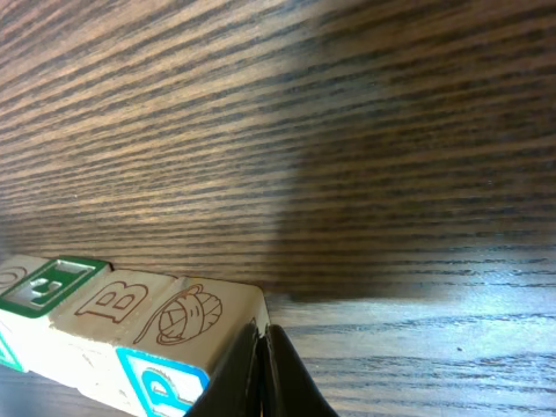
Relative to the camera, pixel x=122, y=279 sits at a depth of 12.3 cm.
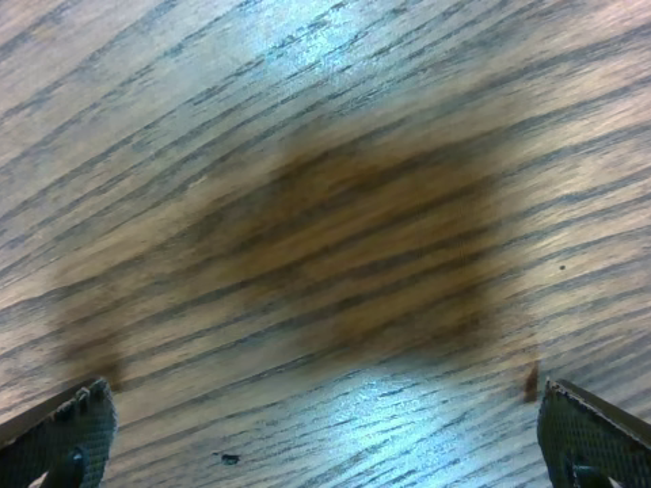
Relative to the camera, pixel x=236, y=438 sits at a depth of 10.7 cm.
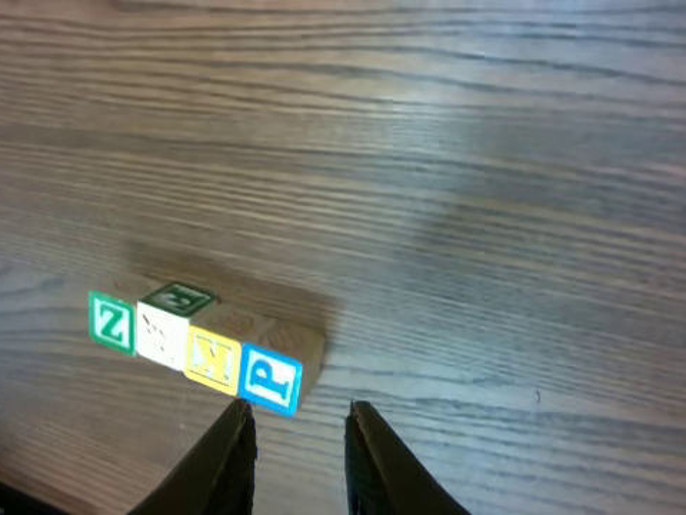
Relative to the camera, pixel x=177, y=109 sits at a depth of 21.6 cm.
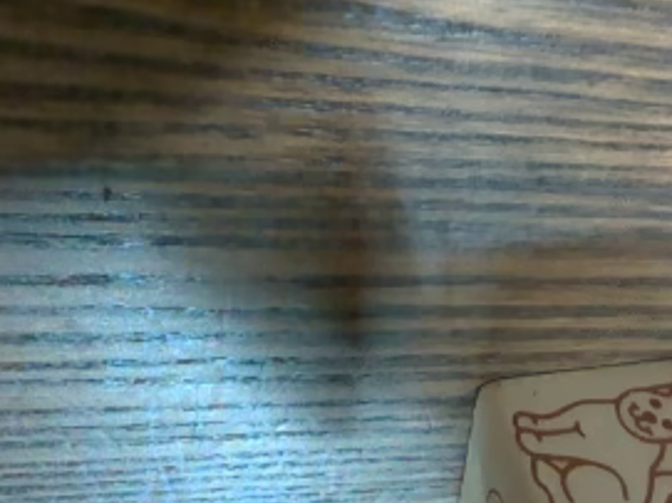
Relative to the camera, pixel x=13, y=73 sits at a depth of 7.1 cm.
